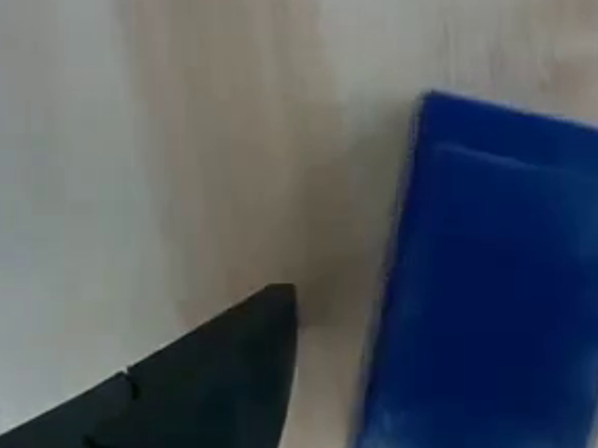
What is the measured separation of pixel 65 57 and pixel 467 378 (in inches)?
3.23

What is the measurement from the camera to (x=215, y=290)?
0.119 m

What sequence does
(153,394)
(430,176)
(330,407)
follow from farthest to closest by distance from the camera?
(330,407) > (430,176) > (153,394)

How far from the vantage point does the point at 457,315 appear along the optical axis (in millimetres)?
95

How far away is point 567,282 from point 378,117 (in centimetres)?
3.9

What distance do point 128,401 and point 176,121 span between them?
0.055m

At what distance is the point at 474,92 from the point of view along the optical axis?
104 millimetres

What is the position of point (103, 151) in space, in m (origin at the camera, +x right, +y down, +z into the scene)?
(-0.032, -0.012, 0.119)

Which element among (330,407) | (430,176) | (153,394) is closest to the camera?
(153,394)

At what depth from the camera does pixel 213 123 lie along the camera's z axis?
0.376 feet

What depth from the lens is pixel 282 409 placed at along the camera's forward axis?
0.334ft

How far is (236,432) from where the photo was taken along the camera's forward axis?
0.279 ft

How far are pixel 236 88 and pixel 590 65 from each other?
5.7 cm

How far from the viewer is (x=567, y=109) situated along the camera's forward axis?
0.102m

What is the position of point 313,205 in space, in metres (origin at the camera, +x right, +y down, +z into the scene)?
(0.003, -0.003, 0.113)

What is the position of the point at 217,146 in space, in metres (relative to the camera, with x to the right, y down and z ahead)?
(-0.013, -0.013, 0.115)

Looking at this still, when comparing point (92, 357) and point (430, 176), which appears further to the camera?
point (92, 357)

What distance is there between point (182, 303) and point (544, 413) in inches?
2.44

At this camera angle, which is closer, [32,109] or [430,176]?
[430,176]

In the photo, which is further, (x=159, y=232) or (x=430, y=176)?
(x=159, y=232)

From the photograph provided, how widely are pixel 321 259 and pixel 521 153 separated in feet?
0.127

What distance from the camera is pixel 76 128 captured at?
0.120 m

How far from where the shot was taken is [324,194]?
112 mm
